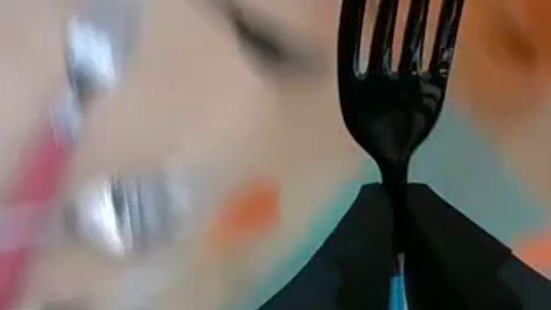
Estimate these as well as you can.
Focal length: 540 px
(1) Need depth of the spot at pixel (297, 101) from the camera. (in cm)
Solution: Around 33.5 cm.
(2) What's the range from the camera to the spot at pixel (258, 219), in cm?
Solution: The camera is 29.8 cm from the spot at pixel (258, 219).
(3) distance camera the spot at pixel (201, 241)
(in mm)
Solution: Depth: 283 mm.
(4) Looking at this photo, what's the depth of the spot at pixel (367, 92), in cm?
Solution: 11.3 cm.
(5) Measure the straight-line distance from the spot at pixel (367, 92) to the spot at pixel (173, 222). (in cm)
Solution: Close to 18.7 cm.
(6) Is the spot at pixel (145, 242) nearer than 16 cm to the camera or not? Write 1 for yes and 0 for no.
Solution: 0
